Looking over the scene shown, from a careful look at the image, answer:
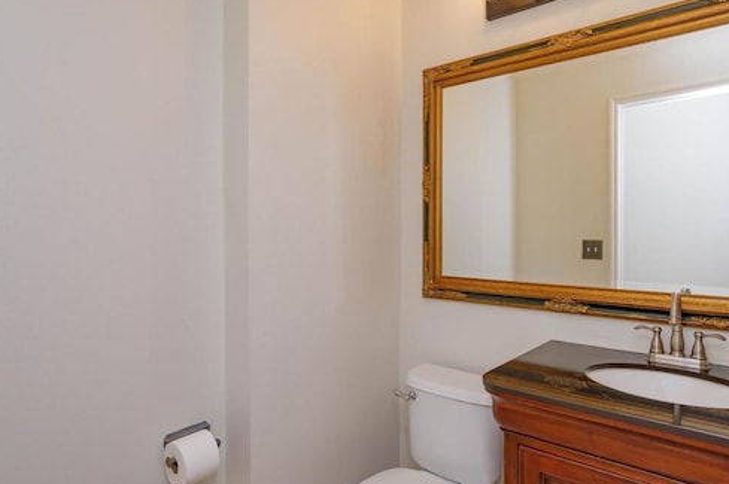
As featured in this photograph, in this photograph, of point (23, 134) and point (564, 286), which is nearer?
point (23, 134)

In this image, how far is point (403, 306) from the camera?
6.76 ft

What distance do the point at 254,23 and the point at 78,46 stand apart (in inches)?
19.0

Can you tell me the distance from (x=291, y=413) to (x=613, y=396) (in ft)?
3.32

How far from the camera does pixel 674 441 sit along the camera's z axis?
3.09ft

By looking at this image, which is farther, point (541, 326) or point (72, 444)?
point (541, 326)

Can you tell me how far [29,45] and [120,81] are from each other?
21 cm

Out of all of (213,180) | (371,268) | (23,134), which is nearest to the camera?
(23,134)

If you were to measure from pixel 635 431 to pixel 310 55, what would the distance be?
1.49 meters

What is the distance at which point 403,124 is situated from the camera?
2055 mm

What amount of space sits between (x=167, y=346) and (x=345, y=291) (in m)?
0.64

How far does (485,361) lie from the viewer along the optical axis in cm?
178

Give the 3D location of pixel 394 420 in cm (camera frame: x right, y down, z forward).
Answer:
(13, 79, 203)

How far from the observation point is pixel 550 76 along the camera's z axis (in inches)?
64.6

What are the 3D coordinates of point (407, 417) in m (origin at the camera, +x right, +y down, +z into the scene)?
(0.20, 0.78, 2.05)

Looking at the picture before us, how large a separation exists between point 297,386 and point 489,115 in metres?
1.24

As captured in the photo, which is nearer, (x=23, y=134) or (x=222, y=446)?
(x=23, y=134)

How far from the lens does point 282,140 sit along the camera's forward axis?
61.8 inches

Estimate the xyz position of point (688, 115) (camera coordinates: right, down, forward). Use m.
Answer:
(0.98, -0.38, 1.36)

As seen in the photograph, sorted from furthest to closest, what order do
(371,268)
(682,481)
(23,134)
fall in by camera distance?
(371,268)
(23,134)
(682,481)

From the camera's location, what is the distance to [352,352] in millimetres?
1833

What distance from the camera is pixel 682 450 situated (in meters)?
0.94

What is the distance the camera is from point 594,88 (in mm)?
1545
